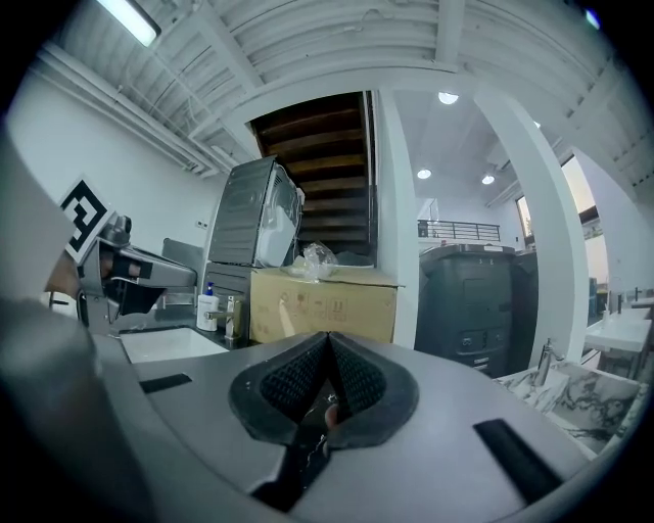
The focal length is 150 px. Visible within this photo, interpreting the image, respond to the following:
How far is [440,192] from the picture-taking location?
3768 mm

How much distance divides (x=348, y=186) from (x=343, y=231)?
2.464 feet

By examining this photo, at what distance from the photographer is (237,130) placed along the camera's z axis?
1.36 meters

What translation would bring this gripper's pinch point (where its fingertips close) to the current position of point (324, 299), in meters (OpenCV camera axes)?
(-0.005, 0.073, 0.348)

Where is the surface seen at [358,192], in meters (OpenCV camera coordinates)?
(0.377, -0.831, 1.856)

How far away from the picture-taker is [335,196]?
2.00 metres

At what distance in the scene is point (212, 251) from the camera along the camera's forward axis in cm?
100.8

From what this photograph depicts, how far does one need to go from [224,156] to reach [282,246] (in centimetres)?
186.1

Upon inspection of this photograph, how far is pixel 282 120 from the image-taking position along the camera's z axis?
4.465 ft

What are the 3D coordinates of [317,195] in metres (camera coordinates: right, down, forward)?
(-0.151, -0.847, 2.008)

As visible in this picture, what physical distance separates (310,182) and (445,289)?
1896 millimetres

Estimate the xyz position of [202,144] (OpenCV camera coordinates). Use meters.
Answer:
(-1.753, -1.586, 1.502)

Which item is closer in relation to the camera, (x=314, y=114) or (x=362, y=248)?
(x=314, y=114)

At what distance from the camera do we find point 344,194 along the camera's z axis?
1.93m

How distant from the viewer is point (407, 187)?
0.67 metres

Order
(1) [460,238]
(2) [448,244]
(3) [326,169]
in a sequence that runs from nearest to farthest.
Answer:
(2) [448,244] < (3) [326,169] < (1) [460,238]

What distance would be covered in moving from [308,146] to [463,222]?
4.88 m

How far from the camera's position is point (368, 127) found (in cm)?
127.4

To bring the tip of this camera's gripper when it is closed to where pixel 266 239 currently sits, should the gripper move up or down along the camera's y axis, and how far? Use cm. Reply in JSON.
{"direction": "up", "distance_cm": 17.3}

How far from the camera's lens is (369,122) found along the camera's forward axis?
1.38 m

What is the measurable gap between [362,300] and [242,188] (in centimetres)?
116.0

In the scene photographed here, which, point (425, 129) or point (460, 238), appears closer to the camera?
point (425, 129)

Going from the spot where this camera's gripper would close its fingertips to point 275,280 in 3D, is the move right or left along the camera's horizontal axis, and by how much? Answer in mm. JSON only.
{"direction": "left", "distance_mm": 176}

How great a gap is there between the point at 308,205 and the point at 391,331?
202.6cm

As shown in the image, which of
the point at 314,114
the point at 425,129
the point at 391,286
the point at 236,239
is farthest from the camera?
the point at 425,129

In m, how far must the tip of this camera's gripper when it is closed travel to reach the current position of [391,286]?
0.36

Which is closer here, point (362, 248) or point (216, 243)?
point (216, 243)
